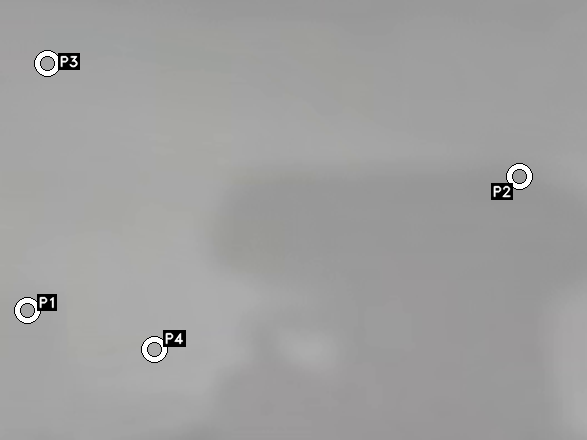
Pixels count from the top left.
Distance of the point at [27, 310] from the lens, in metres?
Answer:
0.304 m.
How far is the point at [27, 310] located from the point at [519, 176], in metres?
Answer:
0.134 m.
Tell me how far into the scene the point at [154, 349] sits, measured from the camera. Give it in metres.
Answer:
0.297 m.
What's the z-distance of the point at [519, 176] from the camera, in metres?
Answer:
0.293 m.
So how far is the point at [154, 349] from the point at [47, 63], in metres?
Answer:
0.085 m.
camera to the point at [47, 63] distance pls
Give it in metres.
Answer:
0.314 m.
